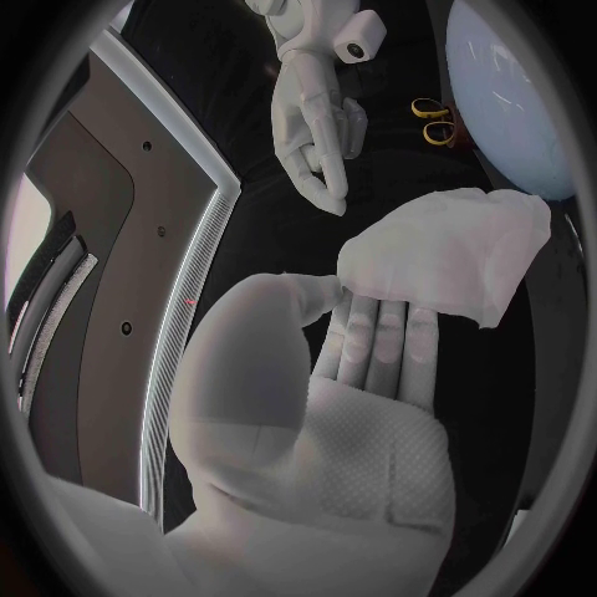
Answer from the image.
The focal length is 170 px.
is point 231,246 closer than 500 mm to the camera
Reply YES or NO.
NO
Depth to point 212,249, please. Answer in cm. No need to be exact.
125 cm
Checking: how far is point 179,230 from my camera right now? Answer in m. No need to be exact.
1.03 m
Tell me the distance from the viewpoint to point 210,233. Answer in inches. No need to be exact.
49 in
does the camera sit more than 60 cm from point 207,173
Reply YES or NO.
YES
